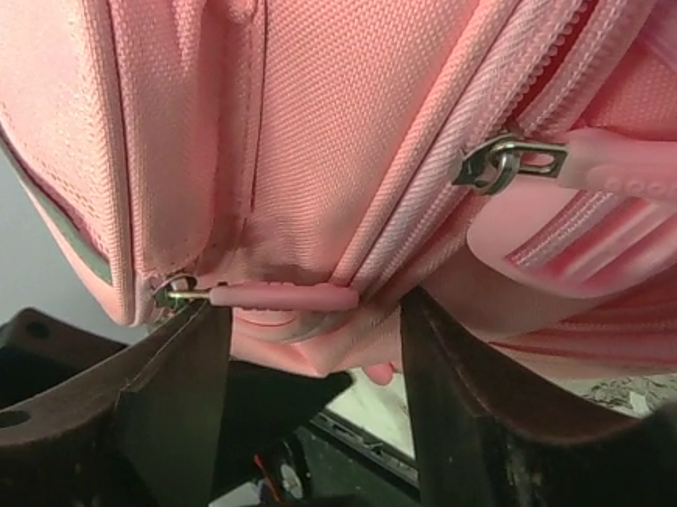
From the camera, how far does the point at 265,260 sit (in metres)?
0.13

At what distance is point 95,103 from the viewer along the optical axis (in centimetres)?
9.3

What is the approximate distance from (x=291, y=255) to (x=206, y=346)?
0.03m

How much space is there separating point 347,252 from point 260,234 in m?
0.02

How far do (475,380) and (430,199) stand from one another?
3.0cm

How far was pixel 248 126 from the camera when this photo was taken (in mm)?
108

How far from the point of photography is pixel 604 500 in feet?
0.13

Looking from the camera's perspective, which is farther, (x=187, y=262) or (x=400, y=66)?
(x=187, y=262)

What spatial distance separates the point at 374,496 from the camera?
1.197 ft

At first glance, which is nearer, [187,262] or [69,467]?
[69,467]

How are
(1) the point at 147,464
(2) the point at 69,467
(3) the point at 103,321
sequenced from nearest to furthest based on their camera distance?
(2) the point at 69,467 < (1) the point at 147,464 < (3) the point at 103,321

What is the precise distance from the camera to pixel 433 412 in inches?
3.68

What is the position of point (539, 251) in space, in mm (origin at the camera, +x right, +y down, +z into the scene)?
(35, 0, 107)

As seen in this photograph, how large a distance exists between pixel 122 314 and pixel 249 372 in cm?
8.8

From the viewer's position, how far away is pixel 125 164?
0.10m

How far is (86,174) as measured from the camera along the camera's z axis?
11.0 centimetres

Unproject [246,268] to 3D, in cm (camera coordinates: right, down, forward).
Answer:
(-2.0, 0.3, 13.5)
